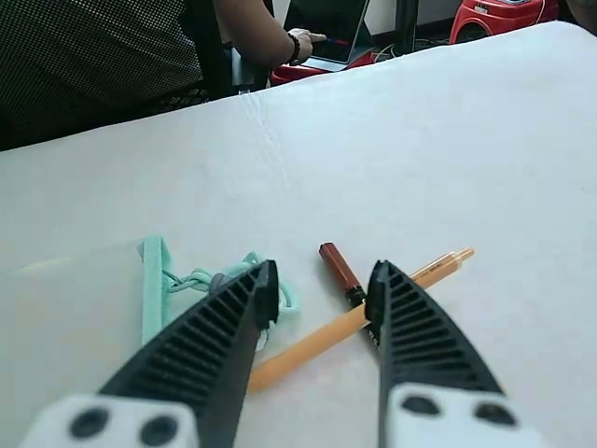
Prompt: Pixel (528, 399) vs the brown pen located at (340, 271), which is nearer the lens?
Response: pixel (528, 399)

Prompt: Which sits closer to the camera, the yellow pencil located at (308, 348) or pixel (145, 13), in this frame?
Response: the yellow pencil located at (308, 348)

Prompt: From the camera, how far is pixel (572, 133) in meters?
Response: ~0.395 m

Prompt: Is pixel (501, 172) or is pixel (185, 272) the farther one from the camera?
Response: pixel (501, 172)

Prompt: What's the depth to pixel (10, 183) in meters?
Response: ~0.420 m

